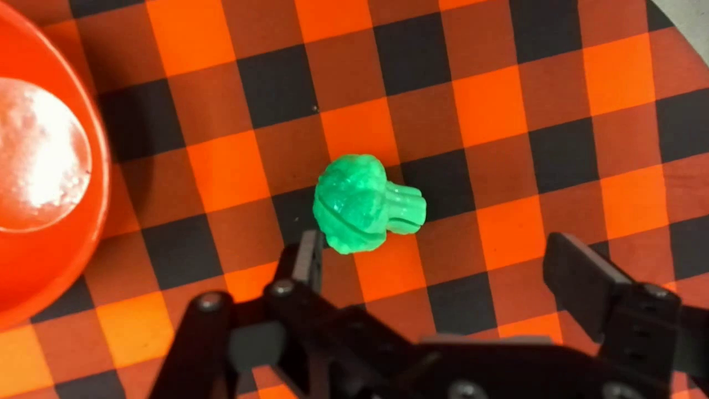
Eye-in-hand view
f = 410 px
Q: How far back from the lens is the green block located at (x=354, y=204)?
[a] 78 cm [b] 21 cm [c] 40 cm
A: [b] 21 cm
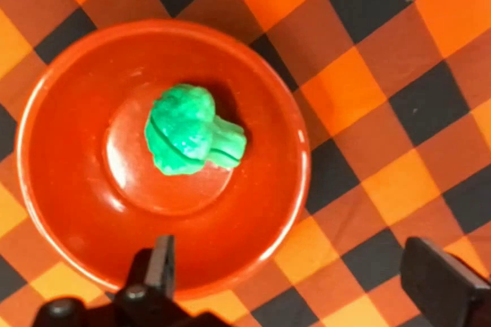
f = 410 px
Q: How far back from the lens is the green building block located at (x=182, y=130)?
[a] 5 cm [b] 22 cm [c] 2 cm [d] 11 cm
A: [b] 22 cm
